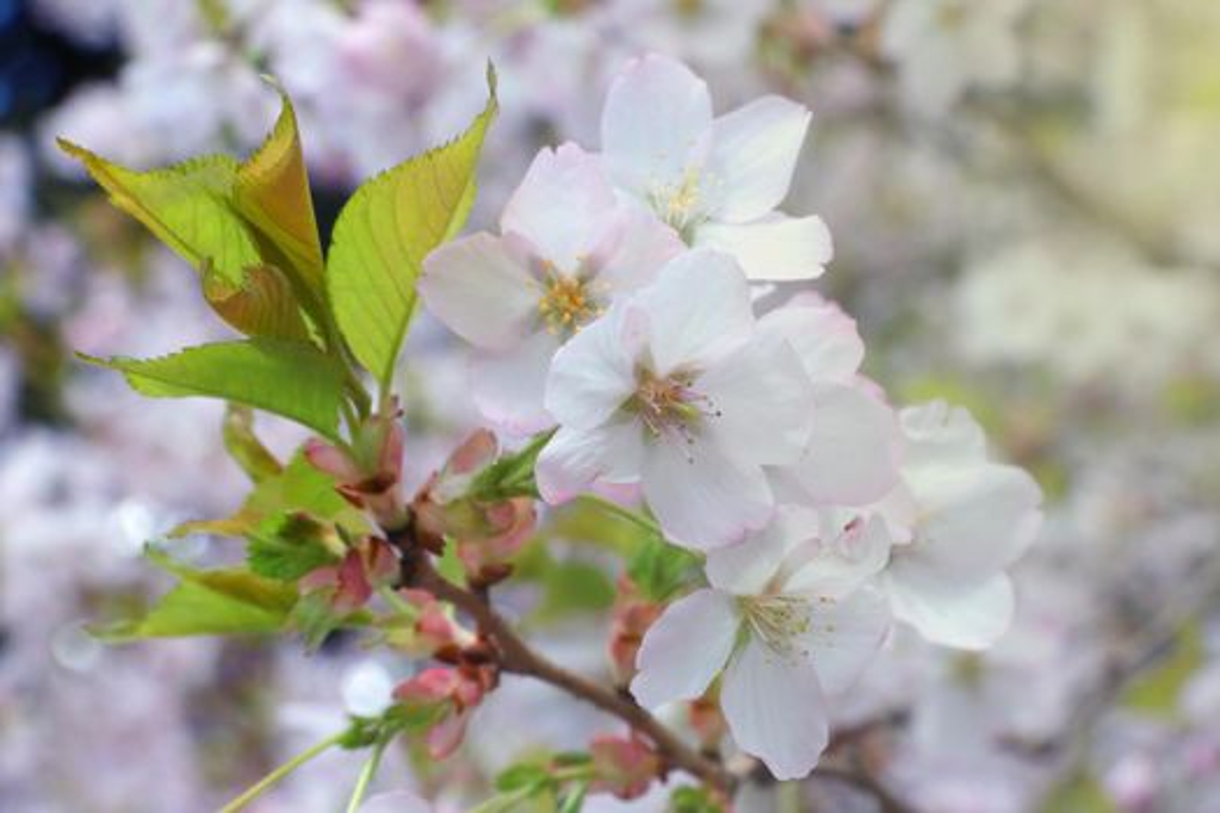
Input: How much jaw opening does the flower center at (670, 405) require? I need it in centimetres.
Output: 1.0 cm
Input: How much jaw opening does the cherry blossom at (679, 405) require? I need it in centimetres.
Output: 3.5 cm
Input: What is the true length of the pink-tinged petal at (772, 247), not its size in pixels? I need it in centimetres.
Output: 1.8 cm
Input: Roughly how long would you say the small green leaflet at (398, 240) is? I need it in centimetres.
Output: 3.9 cm
